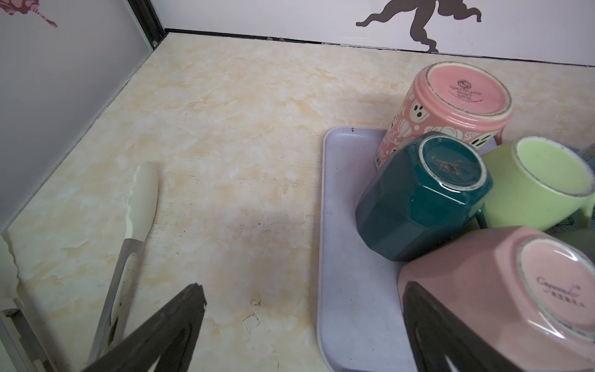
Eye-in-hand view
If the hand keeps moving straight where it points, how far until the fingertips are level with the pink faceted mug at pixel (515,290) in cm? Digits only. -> 1.0
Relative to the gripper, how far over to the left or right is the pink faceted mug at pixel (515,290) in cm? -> 11.4 right
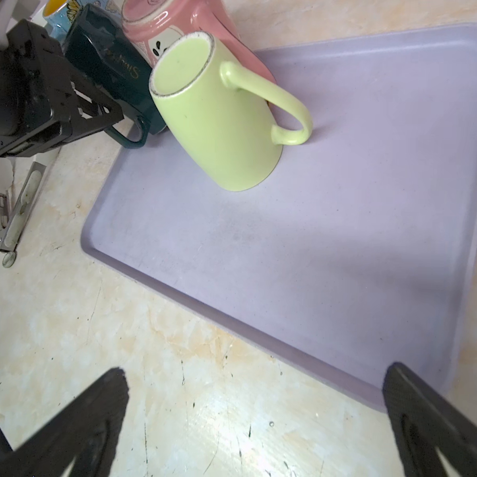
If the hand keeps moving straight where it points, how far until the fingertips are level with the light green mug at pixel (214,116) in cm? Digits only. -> 14.9
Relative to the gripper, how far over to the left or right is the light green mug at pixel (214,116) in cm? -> 3.2 left
